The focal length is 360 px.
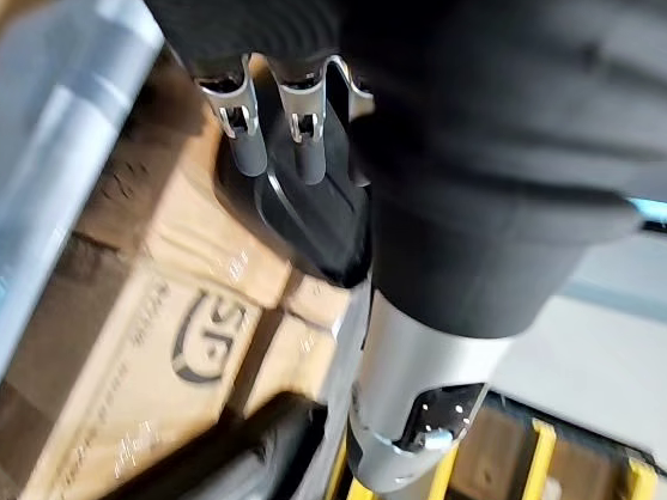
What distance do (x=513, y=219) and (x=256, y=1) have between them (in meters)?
0.061

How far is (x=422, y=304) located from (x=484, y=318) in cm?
1.3

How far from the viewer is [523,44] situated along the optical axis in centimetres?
4.3

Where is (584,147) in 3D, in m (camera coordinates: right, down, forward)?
(0.035, -0.014, 0.050)

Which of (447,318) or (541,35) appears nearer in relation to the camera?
(541,35)

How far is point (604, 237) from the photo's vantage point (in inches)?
2.31

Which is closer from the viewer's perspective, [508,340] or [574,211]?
[574,211]

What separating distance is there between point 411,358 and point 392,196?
4.0cm

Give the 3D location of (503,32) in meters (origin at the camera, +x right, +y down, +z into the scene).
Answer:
(0.020, -0.025, 0.043)

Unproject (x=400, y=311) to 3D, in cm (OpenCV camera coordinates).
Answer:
(1.5, 1.4, 8.0)

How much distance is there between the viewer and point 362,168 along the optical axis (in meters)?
0.071

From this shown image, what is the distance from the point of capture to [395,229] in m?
0.070

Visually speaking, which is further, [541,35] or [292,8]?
[292,8]

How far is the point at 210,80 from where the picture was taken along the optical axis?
126 millimetres

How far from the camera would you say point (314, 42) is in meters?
0.074

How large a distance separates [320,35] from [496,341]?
7.1 cm

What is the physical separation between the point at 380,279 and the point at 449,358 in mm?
24

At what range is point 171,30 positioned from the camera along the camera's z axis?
3.60 inches

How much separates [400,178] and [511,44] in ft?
0.081

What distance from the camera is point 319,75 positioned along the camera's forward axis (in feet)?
0.429

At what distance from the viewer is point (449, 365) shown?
0.262 ft
